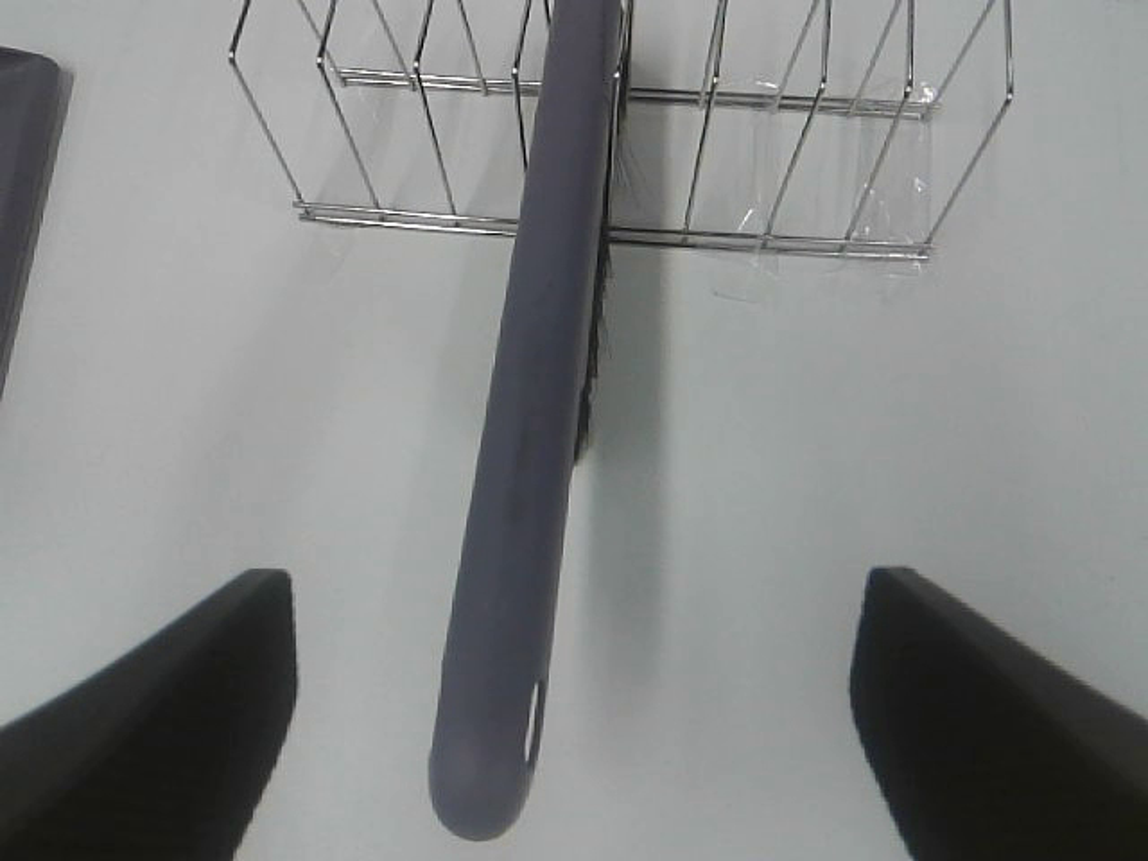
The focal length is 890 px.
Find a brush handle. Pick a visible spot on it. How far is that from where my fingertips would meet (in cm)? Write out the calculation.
Where the fingertips would meet: pixel (575, 632), depth ≈ 12.0 cm
Brush handle: pixel (499, 635), depth ≈ 23.3 cm
Forward = object depth - fingertip depth = 23.3 - 12.0 = 11.3 cm
Right of the fingertips ≈ -2.0 cm
Down from the fingertips ≈ 3.0 cm
Straight-line distance = √(forward² + right² + down²) = √(11.3² + (-2.0)² + 3.0²) = 11.9 cm
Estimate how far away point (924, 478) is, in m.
0.39
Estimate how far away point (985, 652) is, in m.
0.09
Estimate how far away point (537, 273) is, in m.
0.28
